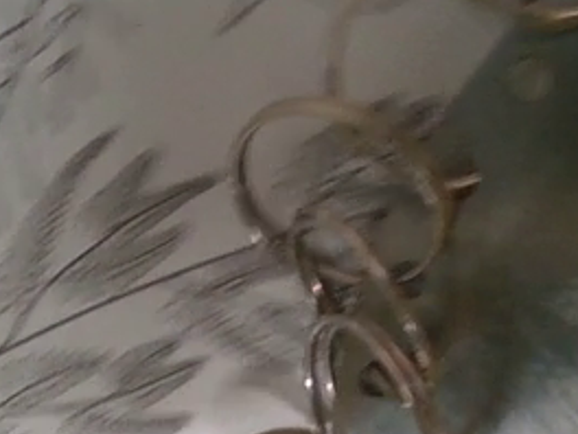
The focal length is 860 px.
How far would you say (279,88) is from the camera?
0.315 feet

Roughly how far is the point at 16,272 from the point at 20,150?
15mm

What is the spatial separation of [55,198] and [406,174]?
0.043m

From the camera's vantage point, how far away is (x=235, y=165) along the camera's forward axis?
97 mm

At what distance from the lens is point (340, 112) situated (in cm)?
9.4

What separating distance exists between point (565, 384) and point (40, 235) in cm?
6.4

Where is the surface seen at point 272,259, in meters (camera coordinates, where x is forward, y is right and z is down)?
(0.098, -0.002, 0.005)

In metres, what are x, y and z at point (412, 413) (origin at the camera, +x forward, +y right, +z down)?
(0.095, 0.014, 0.022)

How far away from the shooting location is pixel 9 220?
107mm

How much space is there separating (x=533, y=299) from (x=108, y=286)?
0.164 ft

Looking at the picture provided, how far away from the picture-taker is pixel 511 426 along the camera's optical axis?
0.092m

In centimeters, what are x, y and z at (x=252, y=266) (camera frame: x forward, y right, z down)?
(9.9, -0.4, 0.6)

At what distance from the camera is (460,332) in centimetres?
9.3

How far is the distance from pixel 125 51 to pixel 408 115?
0.033 m

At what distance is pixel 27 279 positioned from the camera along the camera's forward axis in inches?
4.24

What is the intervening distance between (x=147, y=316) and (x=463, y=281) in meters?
0.038

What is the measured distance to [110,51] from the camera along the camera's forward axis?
0.101 m

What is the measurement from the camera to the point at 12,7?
0.341ft
